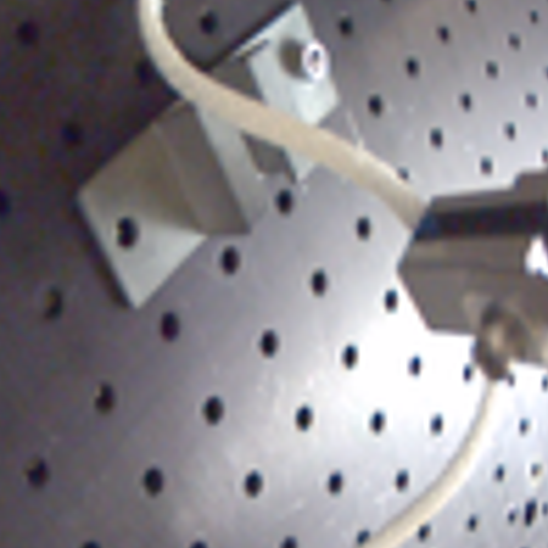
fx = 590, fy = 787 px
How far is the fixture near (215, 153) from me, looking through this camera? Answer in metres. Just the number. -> 0.144
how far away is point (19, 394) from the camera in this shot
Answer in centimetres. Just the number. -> 14.5
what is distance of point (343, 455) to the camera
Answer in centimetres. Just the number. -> 20.8
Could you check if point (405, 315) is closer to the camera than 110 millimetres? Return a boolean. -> False
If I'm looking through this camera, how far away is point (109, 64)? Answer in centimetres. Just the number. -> 15.6
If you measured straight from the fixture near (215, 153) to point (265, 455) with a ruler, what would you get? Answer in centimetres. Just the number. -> 8.1
